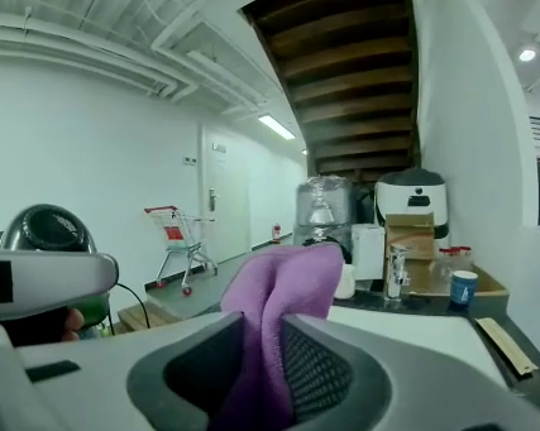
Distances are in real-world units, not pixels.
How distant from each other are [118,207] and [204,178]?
3.872ft

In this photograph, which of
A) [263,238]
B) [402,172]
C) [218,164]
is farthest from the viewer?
[263,238]

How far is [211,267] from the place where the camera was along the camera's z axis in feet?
8.17

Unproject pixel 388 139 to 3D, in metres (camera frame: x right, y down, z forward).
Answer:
(1.369, -0.883, 1.936)

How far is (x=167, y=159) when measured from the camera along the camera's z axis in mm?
2024

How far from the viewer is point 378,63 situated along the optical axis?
129.5cm

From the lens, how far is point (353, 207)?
1.61 m

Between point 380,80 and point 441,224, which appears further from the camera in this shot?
point 380,80

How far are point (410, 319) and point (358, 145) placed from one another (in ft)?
7.07

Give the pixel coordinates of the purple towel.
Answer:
(271, 320)

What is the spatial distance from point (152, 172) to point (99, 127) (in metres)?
0.71

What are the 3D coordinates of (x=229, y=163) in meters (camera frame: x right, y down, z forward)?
(-0.641, -0.827, 2.961)

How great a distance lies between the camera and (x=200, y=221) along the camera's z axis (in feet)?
8.02

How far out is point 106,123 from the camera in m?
1.40

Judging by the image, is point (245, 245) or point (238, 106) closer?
point (238, 106)

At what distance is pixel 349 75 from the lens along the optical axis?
1.47m

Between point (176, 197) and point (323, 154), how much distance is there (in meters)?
1.88

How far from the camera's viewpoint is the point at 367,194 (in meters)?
2.08
